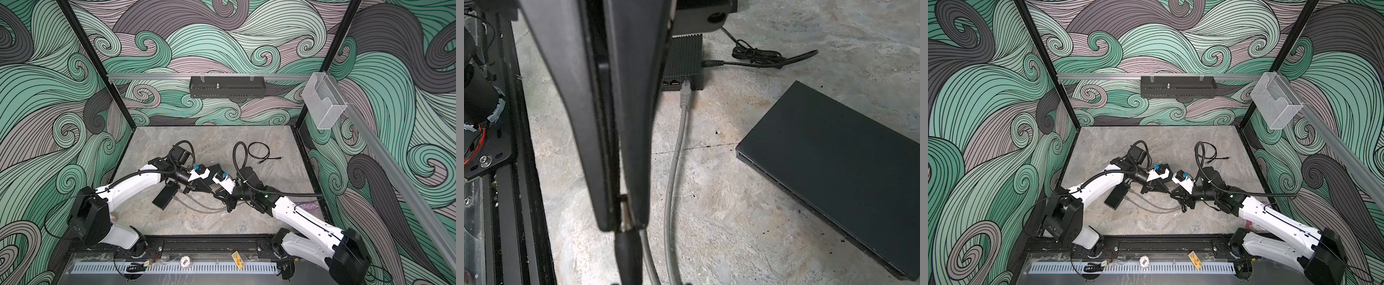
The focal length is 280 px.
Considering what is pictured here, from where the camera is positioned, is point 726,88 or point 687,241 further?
point 726,88

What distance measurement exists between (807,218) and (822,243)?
22mm

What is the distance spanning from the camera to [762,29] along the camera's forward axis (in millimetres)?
397

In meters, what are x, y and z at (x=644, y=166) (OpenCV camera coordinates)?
(-0.013, 0.006, 0.073)

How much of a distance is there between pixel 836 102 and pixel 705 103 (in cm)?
13.4

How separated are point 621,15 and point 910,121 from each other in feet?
1.117

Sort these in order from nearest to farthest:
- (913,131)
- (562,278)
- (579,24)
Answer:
(579,24)
(562,278)
(913,131)

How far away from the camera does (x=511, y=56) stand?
43.0cm

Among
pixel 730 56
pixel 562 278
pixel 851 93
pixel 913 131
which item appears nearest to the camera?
pixel 562 278

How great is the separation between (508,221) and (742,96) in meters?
0.309

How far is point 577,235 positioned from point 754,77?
0.271 m

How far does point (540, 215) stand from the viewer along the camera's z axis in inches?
12.07

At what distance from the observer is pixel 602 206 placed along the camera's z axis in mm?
74

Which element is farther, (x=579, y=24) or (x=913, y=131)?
(x=913, y=131)

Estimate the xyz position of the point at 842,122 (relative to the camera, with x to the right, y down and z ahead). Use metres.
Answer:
(0.141, -0.018, 0.292)

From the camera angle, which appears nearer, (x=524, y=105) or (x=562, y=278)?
(x=562, y=278)

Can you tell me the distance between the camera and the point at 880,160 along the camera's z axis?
271 millimetres

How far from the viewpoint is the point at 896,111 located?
0.321 m

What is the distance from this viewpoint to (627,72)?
0.217ft

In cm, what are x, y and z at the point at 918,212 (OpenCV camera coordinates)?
(17.4, 5.1, 24.9)

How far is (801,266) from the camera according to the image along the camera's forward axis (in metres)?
0.258

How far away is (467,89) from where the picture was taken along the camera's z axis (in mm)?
306

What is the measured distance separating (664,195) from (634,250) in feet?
0.710
